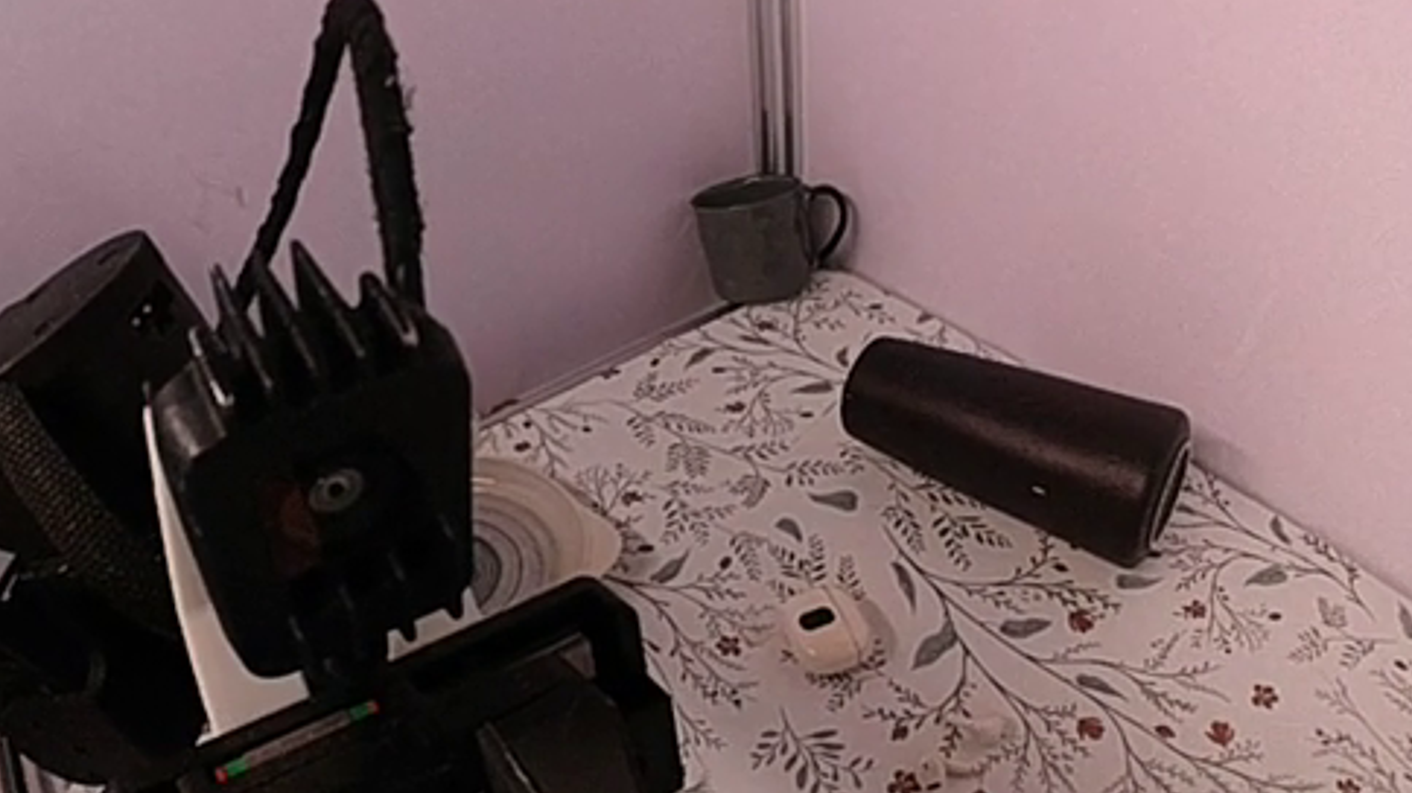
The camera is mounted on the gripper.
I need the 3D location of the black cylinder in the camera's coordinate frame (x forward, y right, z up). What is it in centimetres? (52.1, 23.5, -4.0)
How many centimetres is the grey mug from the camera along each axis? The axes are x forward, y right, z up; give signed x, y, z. (78.1, 7.7, 13.5)
